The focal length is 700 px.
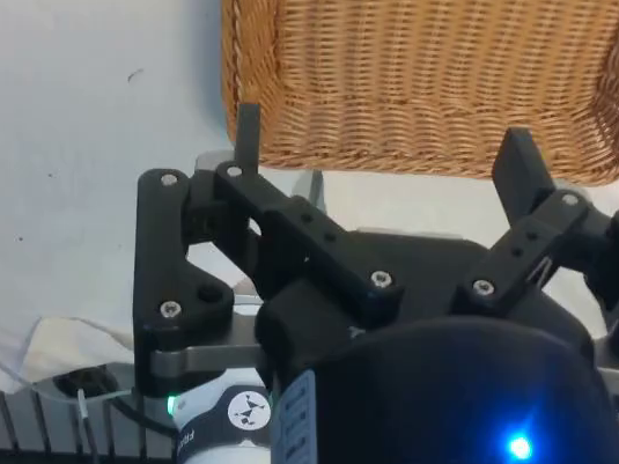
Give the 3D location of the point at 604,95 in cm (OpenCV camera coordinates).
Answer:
(21.3, -9.9, 51.8)

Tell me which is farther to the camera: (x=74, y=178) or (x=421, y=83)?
(x=74, y=178)

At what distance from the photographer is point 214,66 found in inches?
20.40

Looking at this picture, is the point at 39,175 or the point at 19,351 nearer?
the point at 39,175

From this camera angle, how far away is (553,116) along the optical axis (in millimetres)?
533

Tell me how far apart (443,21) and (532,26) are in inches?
2.40

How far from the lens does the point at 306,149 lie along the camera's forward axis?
512mm

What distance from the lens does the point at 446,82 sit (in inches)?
20.35

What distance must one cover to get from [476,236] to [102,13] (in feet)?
1.184

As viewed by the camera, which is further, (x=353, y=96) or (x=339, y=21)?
(x=353, y=96)

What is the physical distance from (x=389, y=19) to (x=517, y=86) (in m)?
0.112

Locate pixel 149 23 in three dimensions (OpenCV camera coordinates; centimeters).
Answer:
(-11.3, -14.7, 49.5)

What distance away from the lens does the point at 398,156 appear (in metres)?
0.513

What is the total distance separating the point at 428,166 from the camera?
1.684 ft

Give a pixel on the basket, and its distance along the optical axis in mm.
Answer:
(230, 42), 438 mm

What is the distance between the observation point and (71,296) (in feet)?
2.270

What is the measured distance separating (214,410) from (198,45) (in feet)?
1.005

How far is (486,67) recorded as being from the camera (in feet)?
1.667
